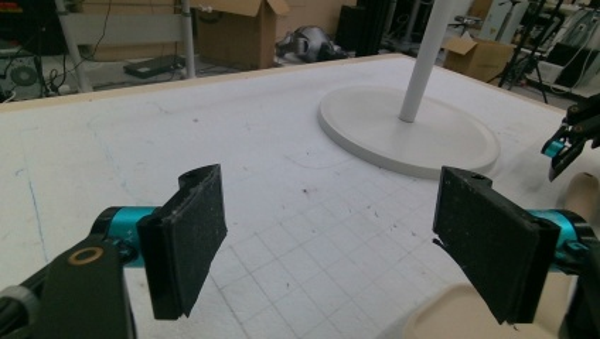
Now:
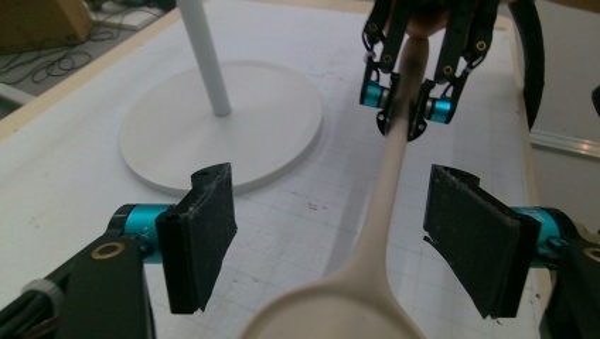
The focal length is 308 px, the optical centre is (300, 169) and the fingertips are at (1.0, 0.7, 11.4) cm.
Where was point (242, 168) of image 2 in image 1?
[416, 158]
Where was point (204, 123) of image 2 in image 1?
[389, 120]
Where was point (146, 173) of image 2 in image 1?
[338, 130]
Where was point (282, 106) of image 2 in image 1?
[460, 135]
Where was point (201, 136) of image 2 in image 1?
[385, 127]
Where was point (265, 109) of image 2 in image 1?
[444, 131]
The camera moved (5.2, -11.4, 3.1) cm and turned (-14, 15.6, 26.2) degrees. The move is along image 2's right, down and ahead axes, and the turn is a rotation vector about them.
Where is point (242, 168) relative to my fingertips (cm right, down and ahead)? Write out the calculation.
Same point in image 1: (416, 158)
Lens distortion: small
Without the rotation = (416, 158) rotated by (14, -15.6, -26.2) degrees = (300, 53)
Shift in y = 53 - 168 = -115 px
Pixels from centre = 53 - 169 = -116 px
Depth = (focal length * move down - pixels from centre * move ahead) / shift = (308 * (-11.4) - (-116) * 3.1) / (-115) = (-3511.2 - (-359.6)) / (-115) = -3151.6 / (-115) = 27.4 cm
Right of the camera = (x - centre x) * depth / focal length = (242 - 300) * 27.4 / 308 = -5.2 cm
Down from the camera = (y - centre y) * depth / focal length = (168 - 169) * 27.4 / 308 = -0.1 cm
From the fingertips = (right, down, depth) - fingertips = (-5.2, -0.1, 27.4) - (1.0, 0.7, 11.4) = (-6.2, -0.8, 16.0) cm
Would closing now pinch that exact spot? no
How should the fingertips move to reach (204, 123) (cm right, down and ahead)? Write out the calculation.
Same point in image 1: (389, 120)
Lens distortion: small
Without the rotation = (389, 120) rotated by (14, -15.6, -26.2) degrees = (259, 25)
Shift in y = 25 - 123 = -98 px
Pixels from centre = 25 - 169 = -144 px
Depth = (focal length * move down - pixels from centre * move ahead) / shift = (308 * (-11.4) - (-144) * 3.1) / (-98) = (-3511.2 - (-446.4)) / (-98) = -3064.8 / (-98) = 31.3 cm
Right of the camera = (x - centre x) * depth / focal length = (204 - 300) * 31.3 / 308 = -9.8 cm
Down from the camera = (y - centre y) * depth / focal length = (123 - 169) * 31.3 / 308 = -4.7 cm
From the fingertips = (right, down, depth) - fingertips = (-9.8, -4.7, 31.3) - (1.0, 0.7, 11.4) = (-10.8, -5.4, 19.9) cm
Would closing now pinch that exact spot? no
